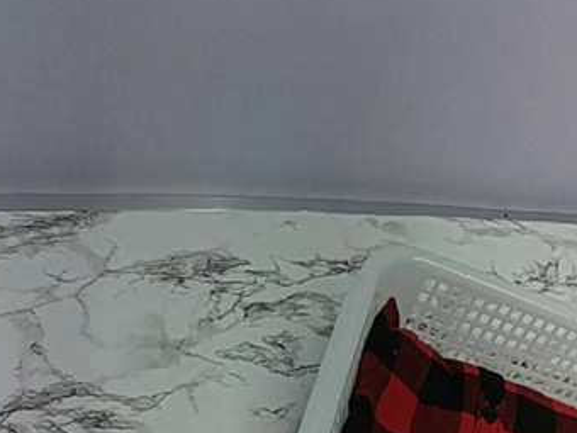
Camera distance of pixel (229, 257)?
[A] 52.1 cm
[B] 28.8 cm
A
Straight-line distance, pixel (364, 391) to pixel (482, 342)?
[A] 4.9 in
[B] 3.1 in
A
